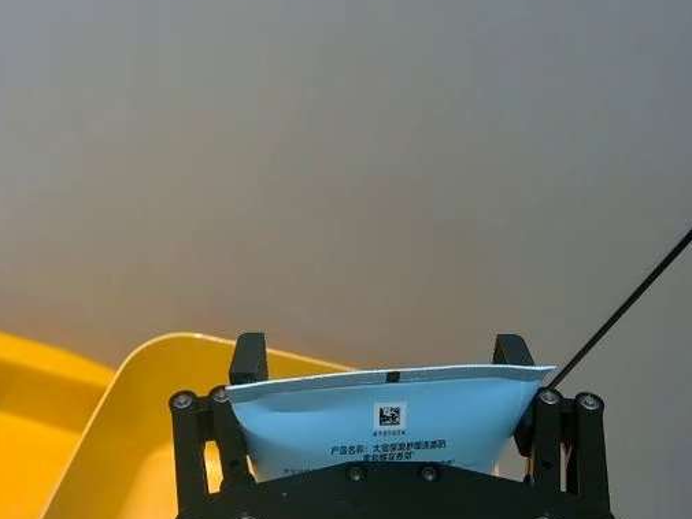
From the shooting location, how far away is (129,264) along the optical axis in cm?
29.2

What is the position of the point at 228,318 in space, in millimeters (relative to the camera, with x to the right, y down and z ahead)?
(-67, 34, 309)

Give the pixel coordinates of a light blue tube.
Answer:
[380, 422]

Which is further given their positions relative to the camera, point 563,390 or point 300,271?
point 563,390

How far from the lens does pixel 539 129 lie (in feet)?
0.67

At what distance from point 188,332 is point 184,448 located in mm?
195

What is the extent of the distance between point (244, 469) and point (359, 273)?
0.15 metres

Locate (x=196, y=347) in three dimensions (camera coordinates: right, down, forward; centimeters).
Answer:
(-8.3, 4.8, 30.0)

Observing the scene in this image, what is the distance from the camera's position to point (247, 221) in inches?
10.11

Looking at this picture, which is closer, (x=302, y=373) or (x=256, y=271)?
(x=256, y=271)

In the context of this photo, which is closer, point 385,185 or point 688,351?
point 385,185

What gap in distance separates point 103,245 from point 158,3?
140mm

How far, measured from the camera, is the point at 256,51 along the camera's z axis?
19.8 centimetres

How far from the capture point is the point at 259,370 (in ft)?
0.51

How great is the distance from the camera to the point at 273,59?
0.654 feet

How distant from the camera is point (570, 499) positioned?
0.373 feet

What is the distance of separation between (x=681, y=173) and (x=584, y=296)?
0.07m

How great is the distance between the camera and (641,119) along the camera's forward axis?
0.19 meters
